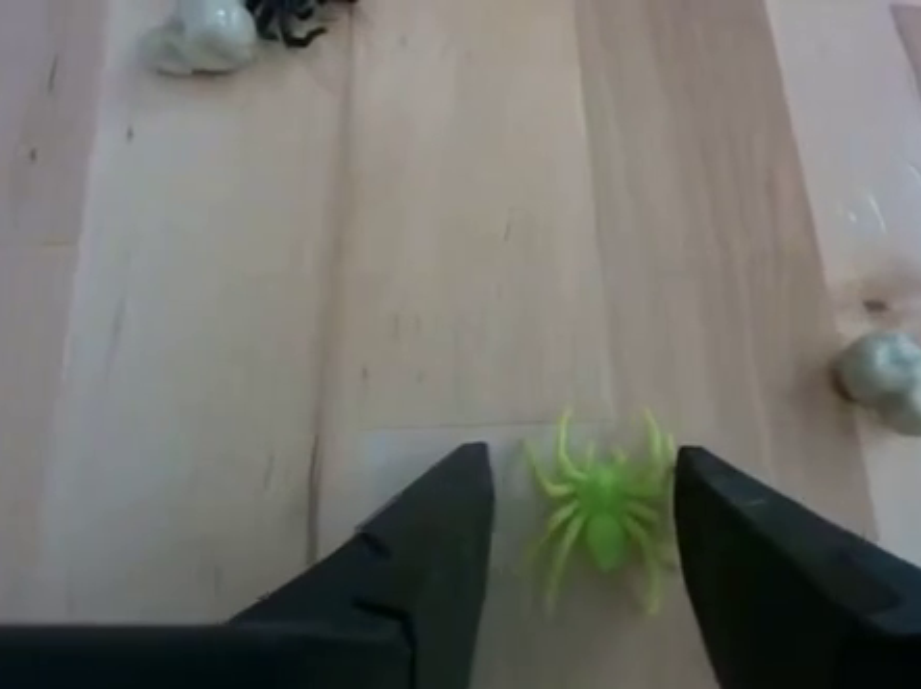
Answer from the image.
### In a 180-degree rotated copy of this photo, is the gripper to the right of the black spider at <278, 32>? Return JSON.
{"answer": "no"}

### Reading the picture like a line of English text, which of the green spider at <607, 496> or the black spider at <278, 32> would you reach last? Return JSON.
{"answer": "the green spider"}

